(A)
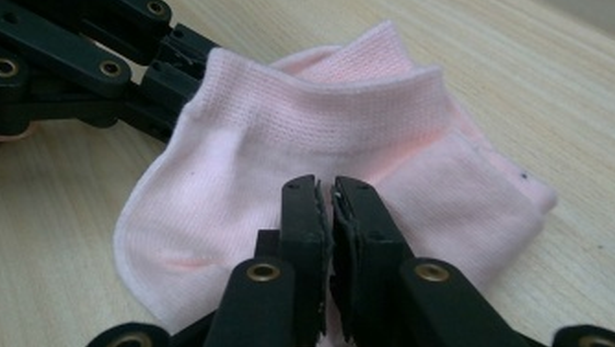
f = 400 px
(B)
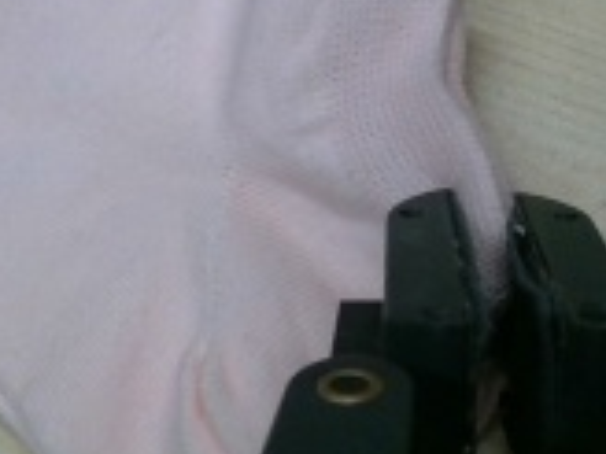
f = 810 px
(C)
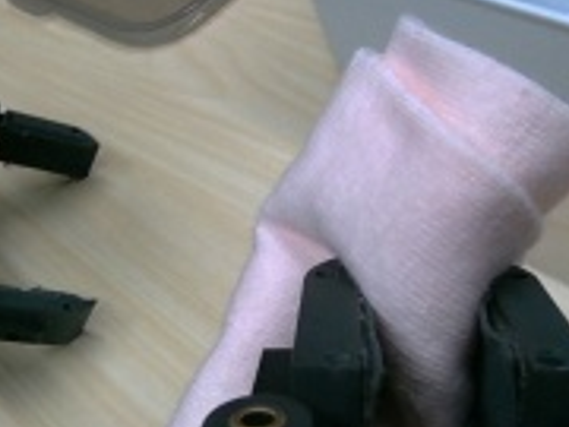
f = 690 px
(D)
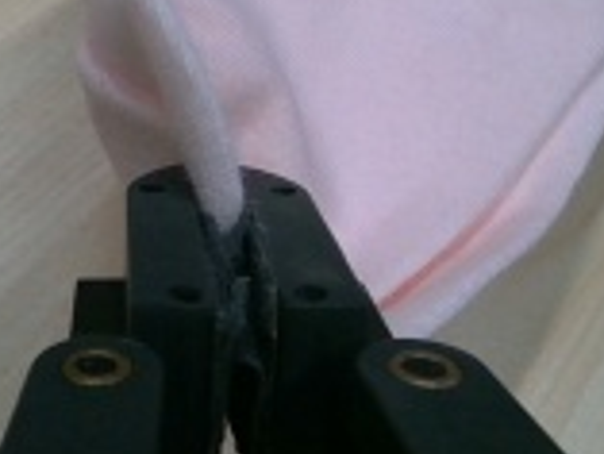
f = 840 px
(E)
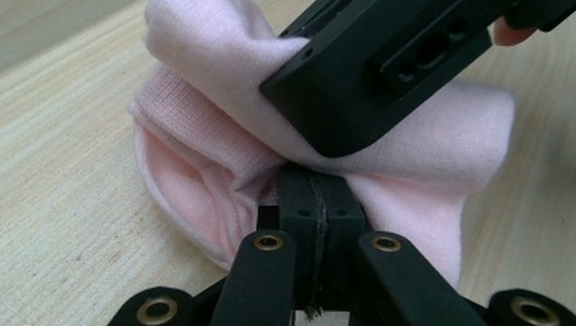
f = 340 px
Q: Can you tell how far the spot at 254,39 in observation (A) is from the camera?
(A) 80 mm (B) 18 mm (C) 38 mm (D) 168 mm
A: D
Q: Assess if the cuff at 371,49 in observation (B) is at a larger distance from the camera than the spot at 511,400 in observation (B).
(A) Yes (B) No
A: A
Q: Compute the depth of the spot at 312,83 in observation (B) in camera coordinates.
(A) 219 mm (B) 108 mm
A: B
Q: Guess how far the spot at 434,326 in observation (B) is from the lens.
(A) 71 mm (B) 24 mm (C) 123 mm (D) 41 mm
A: A
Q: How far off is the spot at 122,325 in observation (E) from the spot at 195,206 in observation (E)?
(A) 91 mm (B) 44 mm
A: B
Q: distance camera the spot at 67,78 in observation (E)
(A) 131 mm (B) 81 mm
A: A
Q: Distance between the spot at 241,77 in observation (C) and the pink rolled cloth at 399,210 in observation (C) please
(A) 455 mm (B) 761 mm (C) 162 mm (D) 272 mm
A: D
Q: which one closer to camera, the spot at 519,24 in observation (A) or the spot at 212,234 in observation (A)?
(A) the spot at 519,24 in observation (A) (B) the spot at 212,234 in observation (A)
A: B
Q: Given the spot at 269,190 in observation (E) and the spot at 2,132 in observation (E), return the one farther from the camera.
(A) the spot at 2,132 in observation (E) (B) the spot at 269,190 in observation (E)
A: A
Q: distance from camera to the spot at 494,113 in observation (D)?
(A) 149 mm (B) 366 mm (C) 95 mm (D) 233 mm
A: A
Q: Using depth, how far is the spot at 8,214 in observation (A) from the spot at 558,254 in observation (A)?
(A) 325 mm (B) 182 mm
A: B
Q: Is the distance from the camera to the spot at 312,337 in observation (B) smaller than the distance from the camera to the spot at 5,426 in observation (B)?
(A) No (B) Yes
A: B
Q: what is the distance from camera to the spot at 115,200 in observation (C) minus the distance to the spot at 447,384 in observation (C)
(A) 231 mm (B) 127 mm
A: A
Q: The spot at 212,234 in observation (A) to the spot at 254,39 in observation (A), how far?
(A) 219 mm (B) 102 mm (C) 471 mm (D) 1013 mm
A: B
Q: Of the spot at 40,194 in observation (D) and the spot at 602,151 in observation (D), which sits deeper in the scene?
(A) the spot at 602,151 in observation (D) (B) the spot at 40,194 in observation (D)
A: A
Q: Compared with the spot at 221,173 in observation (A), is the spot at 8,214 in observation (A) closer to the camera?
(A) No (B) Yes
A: A
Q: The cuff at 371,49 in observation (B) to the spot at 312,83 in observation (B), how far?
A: 9 mm
